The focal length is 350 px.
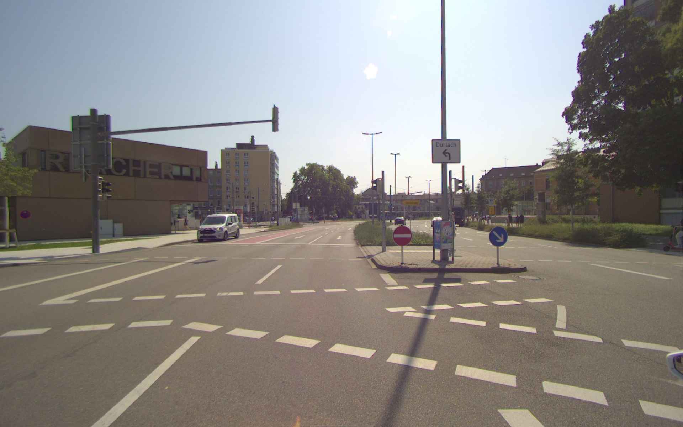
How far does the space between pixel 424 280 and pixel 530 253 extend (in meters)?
8.38

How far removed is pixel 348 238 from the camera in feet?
75.4

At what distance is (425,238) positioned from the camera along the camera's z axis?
19284 mm

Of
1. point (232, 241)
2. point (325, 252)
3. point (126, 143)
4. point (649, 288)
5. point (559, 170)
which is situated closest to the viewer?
point (649, 288)

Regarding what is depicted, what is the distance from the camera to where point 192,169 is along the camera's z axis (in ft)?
107

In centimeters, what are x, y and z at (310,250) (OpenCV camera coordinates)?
(-141, 137, 1450)

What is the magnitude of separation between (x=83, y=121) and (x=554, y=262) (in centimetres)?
2009

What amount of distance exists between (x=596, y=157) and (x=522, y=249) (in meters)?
17.8

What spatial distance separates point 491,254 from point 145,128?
1539cm

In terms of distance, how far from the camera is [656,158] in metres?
21.1

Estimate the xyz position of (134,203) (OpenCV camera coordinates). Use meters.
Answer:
(-17.22, -1.00, 28.74)

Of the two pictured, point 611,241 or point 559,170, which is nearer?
point 611,241

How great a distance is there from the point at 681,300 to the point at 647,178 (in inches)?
998

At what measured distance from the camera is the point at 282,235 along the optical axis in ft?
82.6

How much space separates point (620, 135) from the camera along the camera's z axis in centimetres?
2256

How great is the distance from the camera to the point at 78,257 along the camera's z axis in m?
12.4

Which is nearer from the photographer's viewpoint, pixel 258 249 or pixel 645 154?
pixel 258 249

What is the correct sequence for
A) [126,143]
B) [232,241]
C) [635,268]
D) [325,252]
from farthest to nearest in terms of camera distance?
[126,143] > [232,241] > [325,252] > [635,268]

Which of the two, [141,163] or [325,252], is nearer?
[325,252]

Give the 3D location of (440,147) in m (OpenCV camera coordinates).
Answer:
(3.13, -2.14, 11.42)

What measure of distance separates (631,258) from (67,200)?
33152mm

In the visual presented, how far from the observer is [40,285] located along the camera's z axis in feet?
23.1

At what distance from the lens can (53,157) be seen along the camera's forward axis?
24663 millimetres
